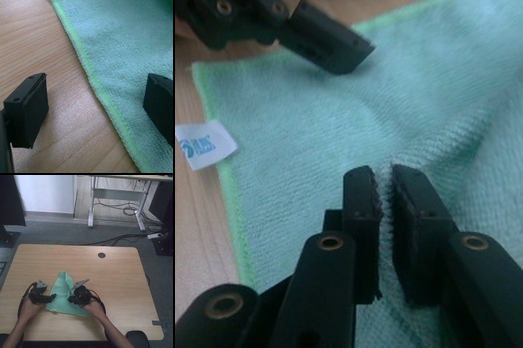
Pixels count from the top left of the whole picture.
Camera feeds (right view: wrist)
Question: How far is point x=271, y=183 from the white label at pixel x=204, y=145?
1. 3cm 2. 2cm 3. 7cm 4. 4cm
Answer: 4. 4cm

Question: How far is point x=365, y=131 from point x=275, y=102?
1. 6cm 2. 3cm
Answer: 1. 6cm

Question: How far is point x=468, y=148 from point x=299, y=164?
1. 7cm 2. 16cm 3. 3cm
Answer: 1. 7cm

Question: How far is point x=448, y=241 from point x=241, y=196?
1. 11cm 2. 22cm 3. 47cm 4. 98cm
Answer: 1. 11cm

Question: the depth at the white label at pixel x=204, y=145?
1. 16cm 2. 10cm 3. 6cm 4. 25cm
Answer: 1. 16cm

Question: How far does point x=241, y=196 lie from the point of view of this shot?
1. 15cm 2. 57cm 3. 29cm
Answer: 1. 15cm

Question: Check which of point x=468, y=148 and point x=275, y=102 is farther from the camera.
1. point x=468, y=148 2. point x=275, y=102
Answer: 2. point x=275, y=102

